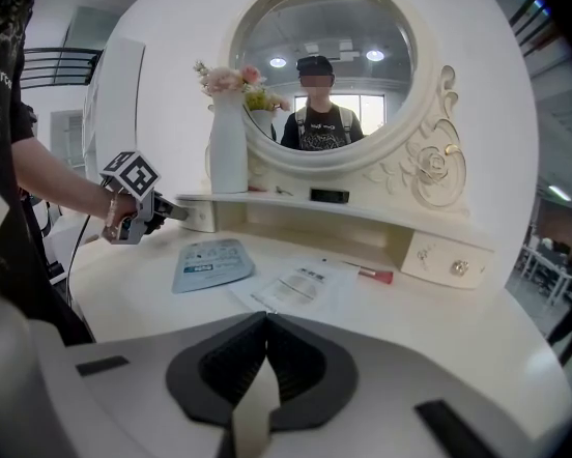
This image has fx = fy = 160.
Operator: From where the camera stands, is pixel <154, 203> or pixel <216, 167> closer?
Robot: pixel <154, 203>
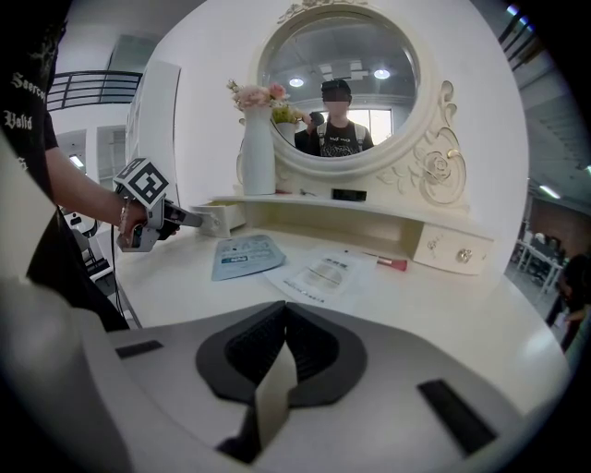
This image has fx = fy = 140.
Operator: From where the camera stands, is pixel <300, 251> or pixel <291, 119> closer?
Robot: pixel <300, 251>
